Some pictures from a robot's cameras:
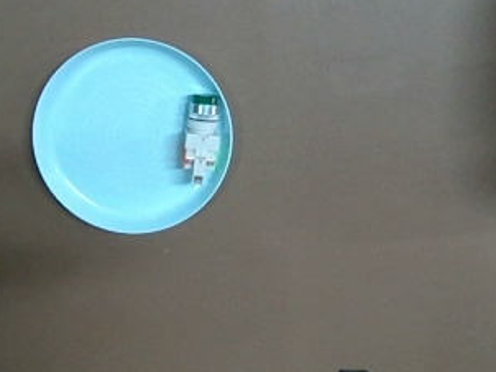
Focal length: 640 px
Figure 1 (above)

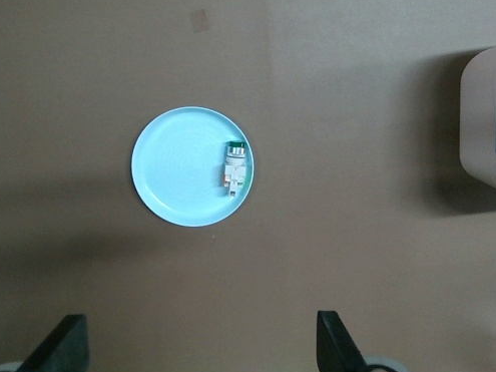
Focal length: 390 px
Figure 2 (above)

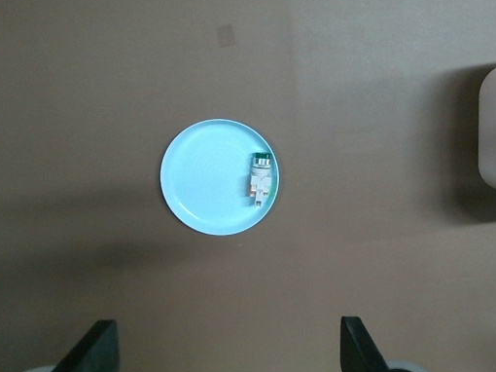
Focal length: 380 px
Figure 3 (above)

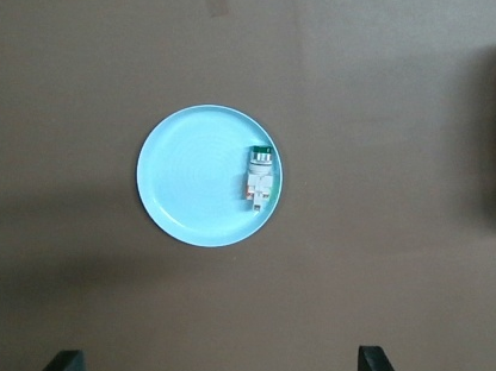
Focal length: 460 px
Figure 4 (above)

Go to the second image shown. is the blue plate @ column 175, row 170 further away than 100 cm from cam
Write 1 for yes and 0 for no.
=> 0
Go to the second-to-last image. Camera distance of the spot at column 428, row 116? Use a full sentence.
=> Measured from the camera, the spot at column 428, row 116 is 58.1 cm away.
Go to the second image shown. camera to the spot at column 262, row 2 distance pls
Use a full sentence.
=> The spot at column 262, row 2 lies at roughly 54.6 cm from the camera.
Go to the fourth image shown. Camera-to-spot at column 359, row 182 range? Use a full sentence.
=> The spot at column 359, row 182 appears at a camera distance of 60.4 cm.
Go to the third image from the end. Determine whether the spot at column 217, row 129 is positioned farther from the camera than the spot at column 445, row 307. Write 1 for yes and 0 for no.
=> 0
